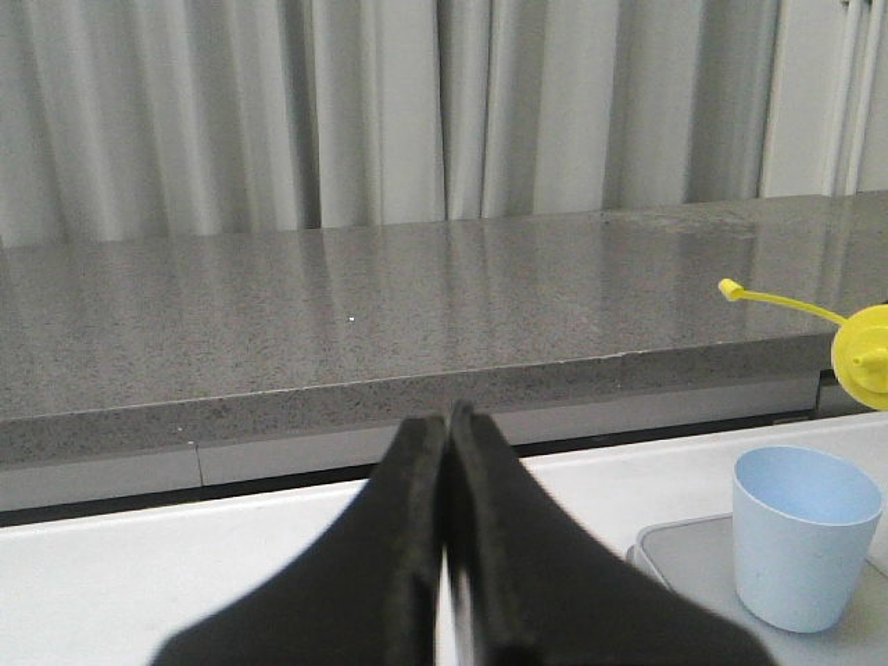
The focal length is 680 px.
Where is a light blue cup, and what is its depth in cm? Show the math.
Location: (794, 498)
Endpoints: (764, 619), (821, 451)
Size in pixels = √((821 − 764)² + (619 − 451)²) = 177 px
Actual size ≈ 10.0 cm
Distance from the camera = focal length × actual size / size in pixels = 680 × 10.0 / 177 = 38.4 cm
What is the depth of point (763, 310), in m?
0.70
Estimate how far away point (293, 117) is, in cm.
109.3
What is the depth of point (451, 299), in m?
0.77
